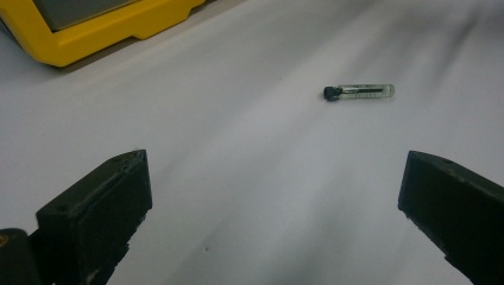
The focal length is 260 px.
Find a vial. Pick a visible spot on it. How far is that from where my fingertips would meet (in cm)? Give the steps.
Where the fingertips would meet: at (274, 159), depth ≈ 11.4 cm
Vial: at (359, 90), depth ≈ 18.7 cm
Ahead = object depth - fingertip depth = 18.7 - 11.4 = 7.3 cm
Right of the fingertips ≈ 6.8 cm
Down from the fingertips ≈ -4.5 cm
Distance = sqrt(ahead^2 + right^2 + down^2) = sqrt(7.3^2 + 6.8^2 + (-4.5)^2) = 10.9 cm
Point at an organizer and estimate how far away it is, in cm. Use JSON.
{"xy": [89, 36], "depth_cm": 18.7}
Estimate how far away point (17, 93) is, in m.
0.180
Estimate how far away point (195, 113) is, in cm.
17.8
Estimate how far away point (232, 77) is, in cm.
20.1
